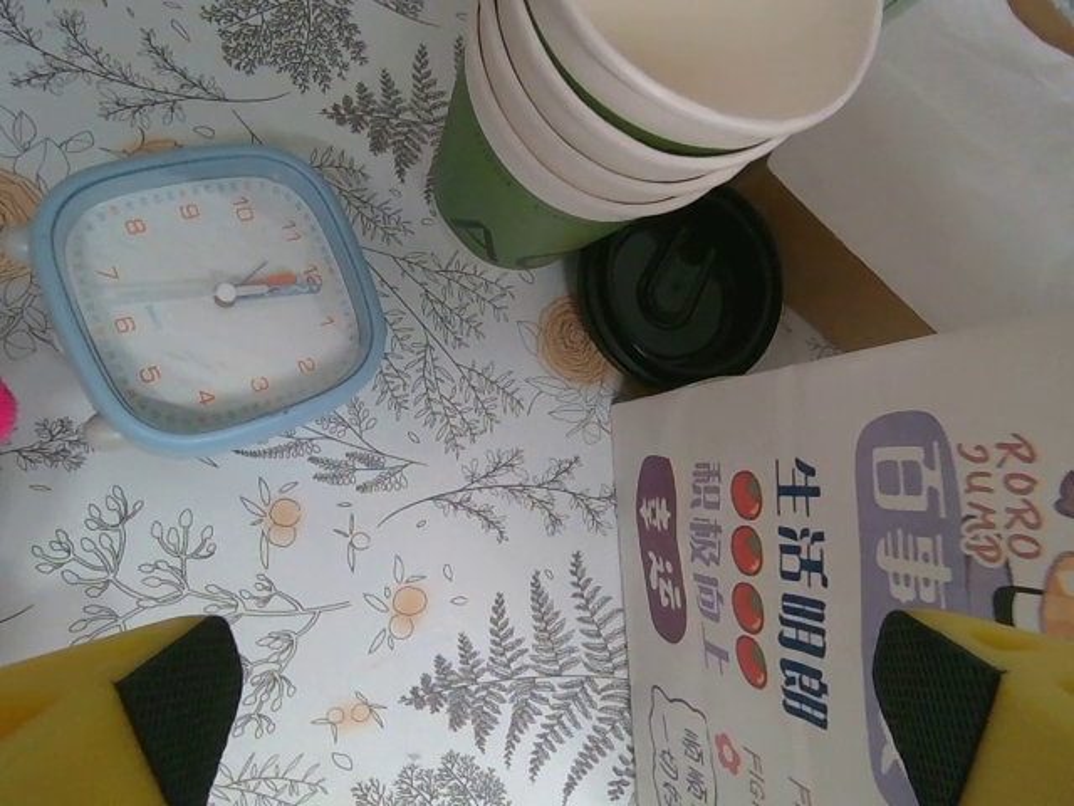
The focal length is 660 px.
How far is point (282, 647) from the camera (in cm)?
23.6
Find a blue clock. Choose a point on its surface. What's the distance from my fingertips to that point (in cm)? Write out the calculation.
Where the fingertips would meet: at (555, 643), depth ≈ 9.4 cm
Blue clock: at (210, 303), depth ≈ 20.7 cm
Forward = object depth − fingertip depth = 20.7 − 9.4 = 11.3 cm
Right of the fingertips ≈ -10.7 cm
Down from the fingertips ≈ -6.6 cm
Total distance = √(forward² + right² + down²) = √(11.3² + (-10.7)² + (-6.6)²) = 16.9 cm
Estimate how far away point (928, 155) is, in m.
0.318
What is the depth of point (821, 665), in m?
0.180
